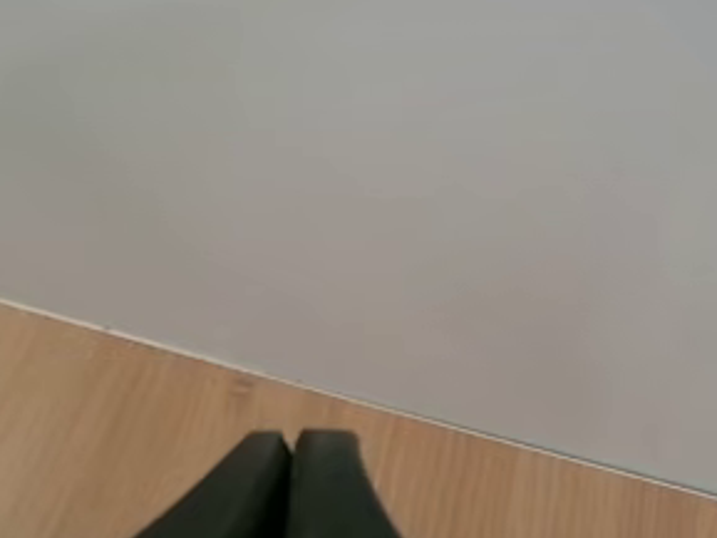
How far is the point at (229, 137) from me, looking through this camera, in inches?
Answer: Roughly 12.9 in.
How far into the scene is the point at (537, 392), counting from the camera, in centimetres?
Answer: Around 40.7 cm.
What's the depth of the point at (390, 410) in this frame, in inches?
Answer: Close to 17.9 in.
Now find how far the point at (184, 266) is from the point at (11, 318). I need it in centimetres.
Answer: They're about 12.2 cm apart.
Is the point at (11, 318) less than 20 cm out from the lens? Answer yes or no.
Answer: No
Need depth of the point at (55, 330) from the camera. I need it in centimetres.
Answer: Close to 47.4 cm.
